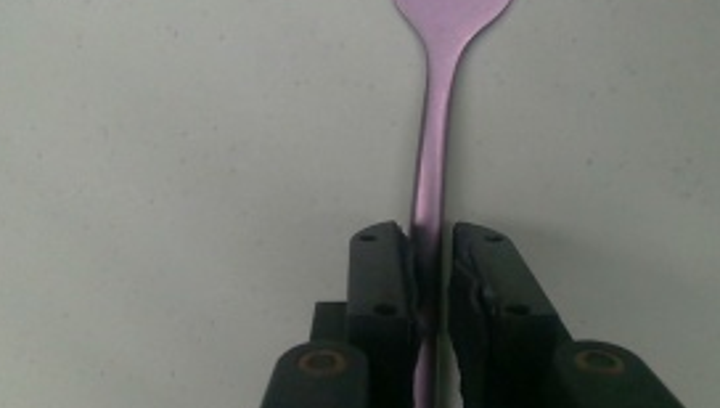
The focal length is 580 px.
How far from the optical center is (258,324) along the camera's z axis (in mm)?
126

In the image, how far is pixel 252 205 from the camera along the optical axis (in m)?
0.12

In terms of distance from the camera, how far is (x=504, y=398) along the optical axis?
2.87 inches

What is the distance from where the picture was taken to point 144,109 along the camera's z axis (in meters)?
0.13

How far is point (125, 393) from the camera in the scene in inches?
5.39

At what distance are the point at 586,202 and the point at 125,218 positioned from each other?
0.323 feet

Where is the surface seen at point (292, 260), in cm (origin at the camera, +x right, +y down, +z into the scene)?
(-1.4, 1.2, 12.2)

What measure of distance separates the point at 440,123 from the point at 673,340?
60 millimetres

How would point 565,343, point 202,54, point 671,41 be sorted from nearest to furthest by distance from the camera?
point 565,343
point 671,41
point 202,54

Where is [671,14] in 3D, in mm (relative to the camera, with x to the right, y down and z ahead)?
(54, -33, 99)

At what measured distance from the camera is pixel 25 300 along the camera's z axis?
0.460ft

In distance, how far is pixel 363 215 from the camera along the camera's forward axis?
118 mm

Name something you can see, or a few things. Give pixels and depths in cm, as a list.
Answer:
- fork (438, 117): 11.0 cm
- tray (80, 184): 13.3 cm

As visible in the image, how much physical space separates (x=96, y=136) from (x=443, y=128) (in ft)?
0.25

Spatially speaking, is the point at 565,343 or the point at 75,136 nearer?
the point at 565,343

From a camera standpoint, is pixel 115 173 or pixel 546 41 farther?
pixel 115 173

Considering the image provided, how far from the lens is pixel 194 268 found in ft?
0.42

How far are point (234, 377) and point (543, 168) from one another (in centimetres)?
8.1
